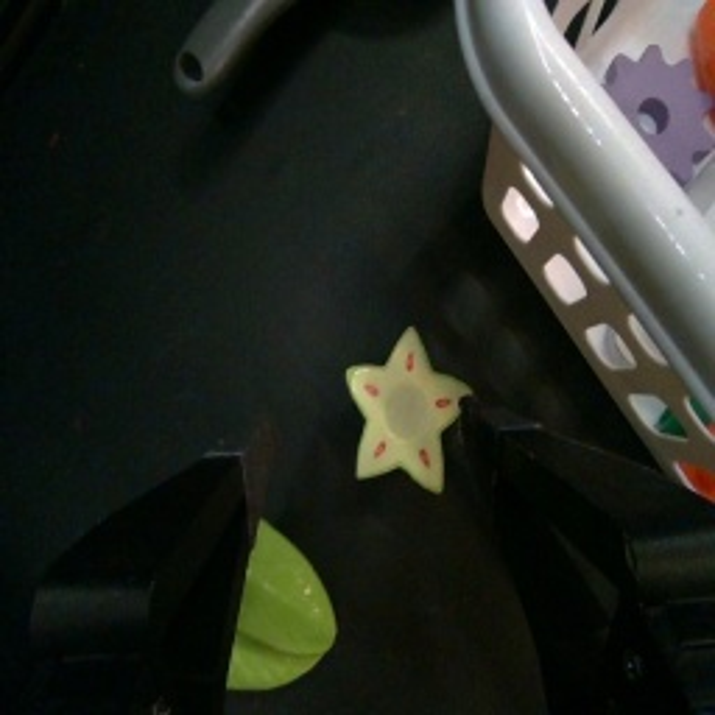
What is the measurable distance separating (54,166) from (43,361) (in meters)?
0.070

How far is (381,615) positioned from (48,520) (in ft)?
0.485

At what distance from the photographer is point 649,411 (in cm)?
16.9

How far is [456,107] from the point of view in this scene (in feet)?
0.636

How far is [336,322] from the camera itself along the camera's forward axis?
18.9 cm

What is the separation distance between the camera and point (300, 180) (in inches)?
7.71

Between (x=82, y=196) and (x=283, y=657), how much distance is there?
0.178m

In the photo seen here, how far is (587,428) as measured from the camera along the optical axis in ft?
0.587

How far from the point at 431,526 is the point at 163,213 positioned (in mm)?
158

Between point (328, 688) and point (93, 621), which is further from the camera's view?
point (328, 688)

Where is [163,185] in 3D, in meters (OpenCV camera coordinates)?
(-0.090, -0.061, 0.200)

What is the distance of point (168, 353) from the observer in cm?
19.3

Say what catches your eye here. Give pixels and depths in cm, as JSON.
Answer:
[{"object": "starfruit", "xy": [406, 414], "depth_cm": 16.0}, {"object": "basket", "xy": [573, 196], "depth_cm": 9.3}]

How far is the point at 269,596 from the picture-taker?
0.159 m

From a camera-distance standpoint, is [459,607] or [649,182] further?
[459,607]

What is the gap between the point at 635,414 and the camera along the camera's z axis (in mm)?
169

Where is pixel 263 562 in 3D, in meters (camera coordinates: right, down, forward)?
(-0.034, 0.055, 0.158)
